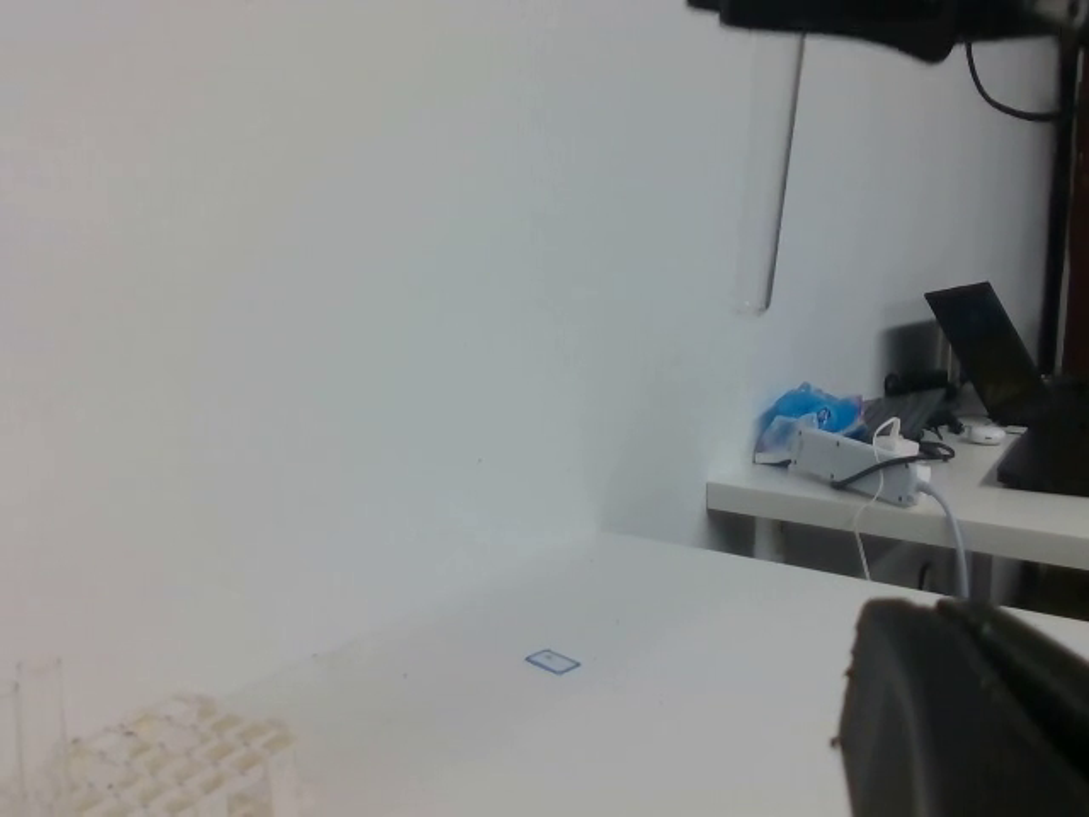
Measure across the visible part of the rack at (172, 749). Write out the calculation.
True size ≈ 8.2 cm
Edges: (53, 755), (293, 755)
Size in the image = 293 - 53 = 240 px
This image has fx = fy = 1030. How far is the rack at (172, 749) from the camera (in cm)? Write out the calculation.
Distance = focal length * true size / size in the image = 1030 * 8.2 / 240 = 35.2 cm
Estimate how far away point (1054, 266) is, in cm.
127.2
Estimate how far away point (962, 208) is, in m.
1.08
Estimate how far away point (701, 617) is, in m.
0.64
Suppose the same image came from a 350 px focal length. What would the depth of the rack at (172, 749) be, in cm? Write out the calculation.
Distance = focal length * true size / size in the image = 350 * 8.2 / 240 = 12.0 cm
